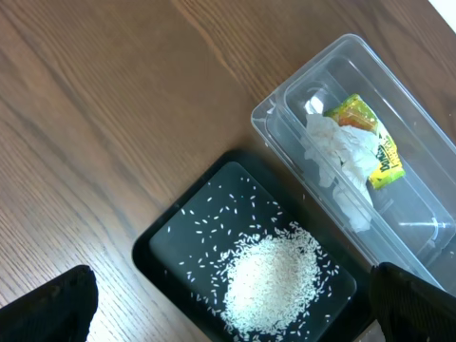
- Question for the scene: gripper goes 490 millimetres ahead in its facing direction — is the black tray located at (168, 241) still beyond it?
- no
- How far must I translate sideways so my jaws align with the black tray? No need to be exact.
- 79 millimetres left, more or less.
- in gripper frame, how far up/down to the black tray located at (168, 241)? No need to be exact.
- It's 180 millimetres down.
